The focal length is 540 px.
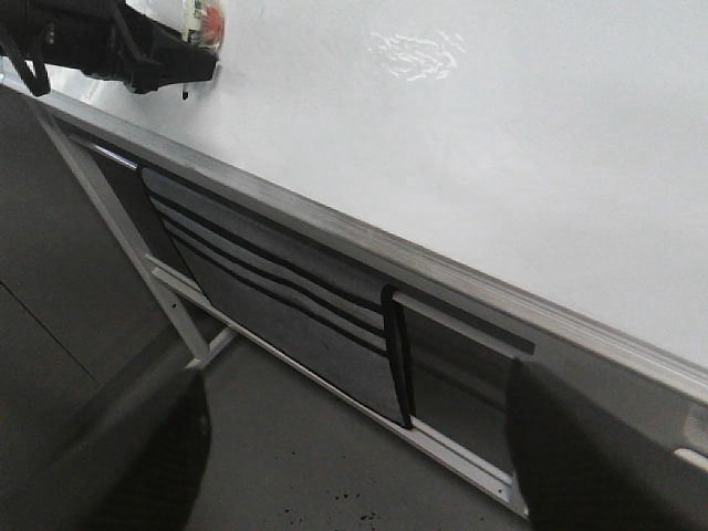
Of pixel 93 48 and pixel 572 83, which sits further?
pixel 93 48

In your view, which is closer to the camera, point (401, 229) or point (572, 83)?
point (572, 83)

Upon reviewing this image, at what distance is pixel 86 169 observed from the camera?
2.753ft

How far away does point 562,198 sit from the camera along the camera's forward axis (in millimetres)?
313

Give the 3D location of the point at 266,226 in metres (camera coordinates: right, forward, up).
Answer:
(-0.097, 0.567, 0.029)

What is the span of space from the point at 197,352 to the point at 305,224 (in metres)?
0.914

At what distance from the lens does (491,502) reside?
3.383 ft

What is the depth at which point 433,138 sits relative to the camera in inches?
13.99

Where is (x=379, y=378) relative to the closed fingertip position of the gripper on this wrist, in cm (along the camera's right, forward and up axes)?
(2.4, 51.4, -11.4)

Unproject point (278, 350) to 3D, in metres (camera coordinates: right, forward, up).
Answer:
(-0.123, 0.829, -0.147)

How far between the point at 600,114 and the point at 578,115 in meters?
0.011

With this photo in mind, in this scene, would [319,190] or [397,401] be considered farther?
[397,401]

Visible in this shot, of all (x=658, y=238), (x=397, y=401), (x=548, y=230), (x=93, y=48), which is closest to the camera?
(x=658, y=238)

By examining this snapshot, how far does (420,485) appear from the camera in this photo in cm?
107.4

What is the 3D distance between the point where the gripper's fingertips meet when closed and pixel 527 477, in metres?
0.036

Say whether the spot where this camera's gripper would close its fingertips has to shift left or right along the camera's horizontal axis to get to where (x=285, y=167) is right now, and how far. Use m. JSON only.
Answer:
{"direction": "left", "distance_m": 0.059}

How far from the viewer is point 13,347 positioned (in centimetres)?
97.7

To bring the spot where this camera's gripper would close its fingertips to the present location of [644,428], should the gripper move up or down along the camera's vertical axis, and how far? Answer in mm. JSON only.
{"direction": "down", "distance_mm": 99}

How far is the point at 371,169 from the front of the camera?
15.29 inches

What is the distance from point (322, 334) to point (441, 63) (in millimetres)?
385

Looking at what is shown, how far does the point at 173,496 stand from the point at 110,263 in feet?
3.489

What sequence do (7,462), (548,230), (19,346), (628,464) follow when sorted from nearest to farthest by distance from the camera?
(628,464)
(548,230)
(19,346)
(7,462)

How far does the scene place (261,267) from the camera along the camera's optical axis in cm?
62.7

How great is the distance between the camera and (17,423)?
1.061 meters

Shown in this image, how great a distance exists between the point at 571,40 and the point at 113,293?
1.028 metres

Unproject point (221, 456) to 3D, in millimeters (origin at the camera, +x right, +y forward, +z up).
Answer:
(-298, 1186, -441)

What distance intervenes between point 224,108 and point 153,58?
0.077 m
